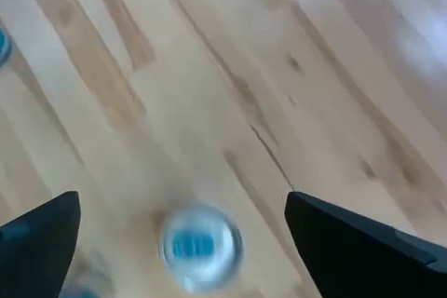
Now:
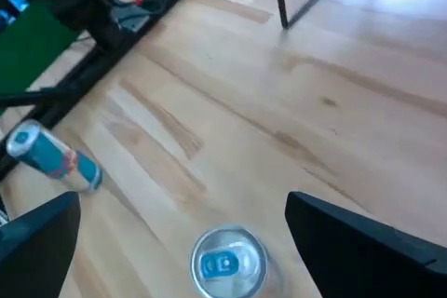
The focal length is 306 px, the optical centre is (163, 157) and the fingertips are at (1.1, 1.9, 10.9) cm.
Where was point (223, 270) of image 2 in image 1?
[198, 253]
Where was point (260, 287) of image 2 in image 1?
[231, 277]
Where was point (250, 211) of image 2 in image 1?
[188, 153]
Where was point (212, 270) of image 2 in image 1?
[187, 251]
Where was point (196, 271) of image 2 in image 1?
[165, 244]
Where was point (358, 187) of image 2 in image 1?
[289, 160]
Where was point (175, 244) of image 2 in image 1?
[101, 170]
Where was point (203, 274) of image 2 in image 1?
[174, 251]
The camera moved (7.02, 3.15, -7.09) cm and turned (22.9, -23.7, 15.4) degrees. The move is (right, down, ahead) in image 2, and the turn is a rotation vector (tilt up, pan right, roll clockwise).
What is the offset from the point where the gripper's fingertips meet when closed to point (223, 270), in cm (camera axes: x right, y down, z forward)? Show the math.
In image 1: (198, 253)
Lens distortion: small
Without the rotation = (198, 253) rotated by (-22.9, 23.7, -15.4) degrees = (435, 414)
Parallax in x = 435 - 223 = 212 px
Pixels from centre = 435 - 163 = 272 px
Depth = (focal length * move right - pixels from centre * move ahead) / parallax = (306 * 7.02 - 272 * (-7.09)) / 212 = (2148.12 - (-1928.48)) / 212 = 4076.6 / 212 = 19.2 cm
Right of the camera = (x - centre x) * depth / focal length = (223 - 163) * 19.2 / 306 = 3.8 cm
Down from the camera = (y - centre y) * depth / focal length = (270 - 157) * 19.2 / 306 = 7.1 cm
From the fingertips = (right, down, depth) - fingertips = (3.8, 7.1, 19.2) - (1.1, 1.9, 10.9) = (2.7, 5.2, 8.3) cm
Between the fingers? no
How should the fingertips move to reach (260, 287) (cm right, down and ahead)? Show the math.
In image 1: (231, 277)
Lens distortion: small
Without the rotation = (231, 277) rotated by (-22.9, 23.7, -15.4) degrees = (522, 461)
Parallax in x = 522 - 260 = 262 px
Pixels from centre = 522 - 163 = 359 px
Depth = (focal length * move right - pixels from centre * move ahead) / parallax = (306 * 7.02 - 359 * (-7.09)) / 262 = (2148.12 - (-2545.31)) / 262 = 4693.43 / 262 = 17.9 cm
Right of the camera = (x - centre x) * depth / focal length = (260 - 163) * 17.9 / 306 = 5.7 cm
Down from the camera = (y - centre y) * depth / focal length = (287 - 157) * 17.9 / 306 = 7.6 cm
From the fingertips = (right, down, depth) - fingertips = (5.7, 7.6, 17.9) - (1.1, 1.9, 10.9) = (4.6, 5.7, 7.0) cm
Between the fingers? no
